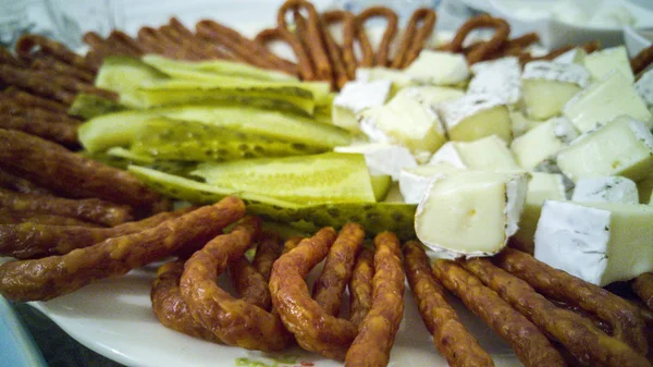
What's the cheese cube at <471, 211>'s width? [millimetres] Answer: 23 mm
Tell me the distance between the savory snack stick at <578, 295> and the cheese cube at <471, 211>. [millimetres] Answer: 33 mm
Okay, and how long is the pickled cucumber slice at <290, 209>? [millimetres] Answer: 89 mm
Camera-to-pickled cucumber slice at <290, 209> range? [millimetres] Answer: 191 mm
